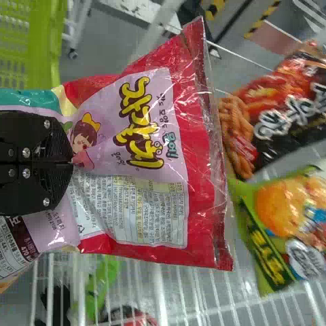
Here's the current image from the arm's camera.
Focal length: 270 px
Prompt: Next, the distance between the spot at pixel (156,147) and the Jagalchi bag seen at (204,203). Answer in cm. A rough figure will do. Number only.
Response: 4

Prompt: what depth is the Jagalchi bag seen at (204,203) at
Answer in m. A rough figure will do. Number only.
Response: 0.16

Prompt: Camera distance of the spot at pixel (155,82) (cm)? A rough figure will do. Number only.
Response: 17

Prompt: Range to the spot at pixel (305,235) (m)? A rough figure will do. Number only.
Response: 0.32

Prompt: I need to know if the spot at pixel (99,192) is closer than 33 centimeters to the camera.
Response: yep

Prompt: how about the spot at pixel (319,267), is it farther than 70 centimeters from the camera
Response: nope

